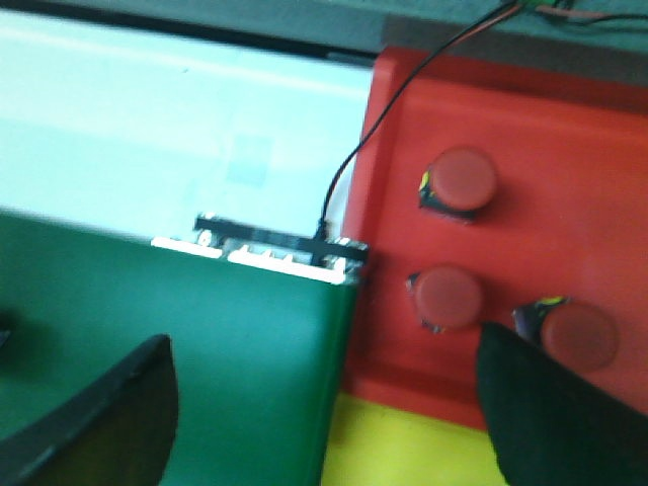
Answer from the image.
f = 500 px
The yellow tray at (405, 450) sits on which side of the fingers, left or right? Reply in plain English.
To reach the yellow tray at (405, 450), the hand has to go right.

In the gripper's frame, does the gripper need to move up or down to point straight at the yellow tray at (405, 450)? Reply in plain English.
To aim directly at the yellow tray at (405, 450), the end effector must shift, in its own frame, down.

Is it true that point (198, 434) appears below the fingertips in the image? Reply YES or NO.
YES.

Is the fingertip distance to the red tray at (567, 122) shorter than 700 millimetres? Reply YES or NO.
YES

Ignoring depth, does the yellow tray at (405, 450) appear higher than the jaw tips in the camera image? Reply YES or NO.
NO.

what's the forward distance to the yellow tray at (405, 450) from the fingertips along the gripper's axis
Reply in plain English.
The approach depth from the fingertips to the yellow tray at (405, 450) is about 165 millimetres.

